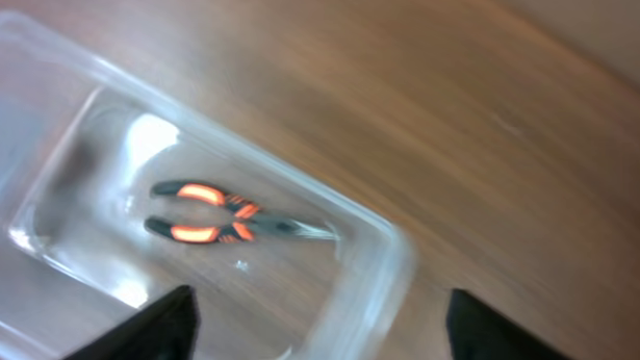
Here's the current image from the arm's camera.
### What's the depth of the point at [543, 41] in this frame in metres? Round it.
0.34

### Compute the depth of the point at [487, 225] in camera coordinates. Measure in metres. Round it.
0.32

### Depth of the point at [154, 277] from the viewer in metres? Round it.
0.30

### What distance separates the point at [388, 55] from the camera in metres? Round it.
0.33

